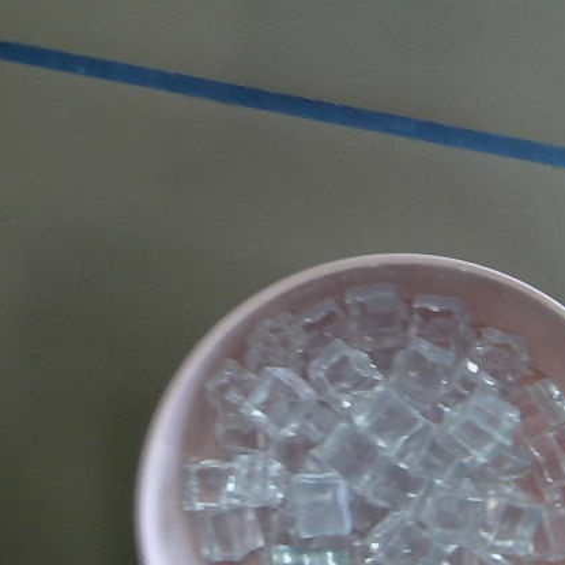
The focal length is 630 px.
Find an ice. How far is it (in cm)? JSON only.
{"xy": [320, 496], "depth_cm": 27.7}
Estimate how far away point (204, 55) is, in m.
0.324
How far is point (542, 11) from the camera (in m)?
0.315
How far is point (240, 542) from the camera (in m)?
0.282
